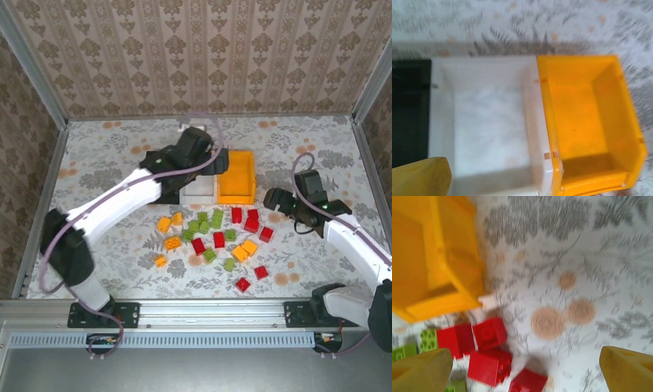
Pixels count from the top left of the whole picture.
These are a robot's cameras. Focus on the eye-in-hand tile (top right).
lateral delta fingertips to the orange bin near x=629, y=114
Maybe 97mm to the right.
